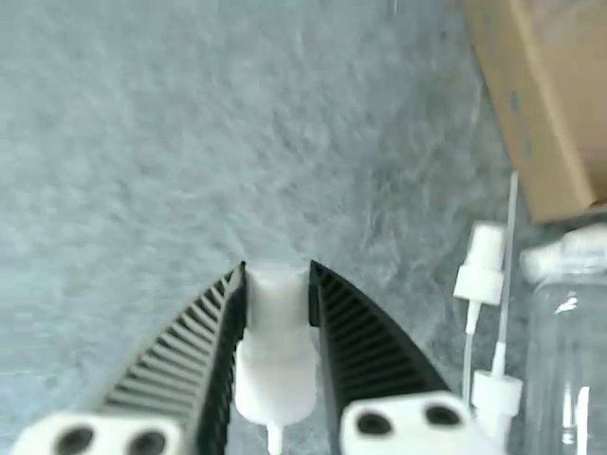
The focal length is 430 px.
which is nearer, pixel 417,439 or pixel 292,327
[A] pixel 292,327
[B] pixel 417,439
B

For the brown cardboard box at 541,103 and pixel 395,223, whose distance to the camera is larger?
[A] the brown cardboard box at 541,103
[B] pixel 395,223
B

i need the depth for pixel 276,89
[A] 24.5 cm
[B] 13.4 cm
A

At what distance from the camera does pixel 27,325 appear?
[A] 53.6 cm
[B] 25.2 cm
B

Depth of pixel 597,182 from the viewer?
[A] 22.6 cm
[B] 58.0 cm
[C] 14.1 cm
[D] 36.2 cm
A

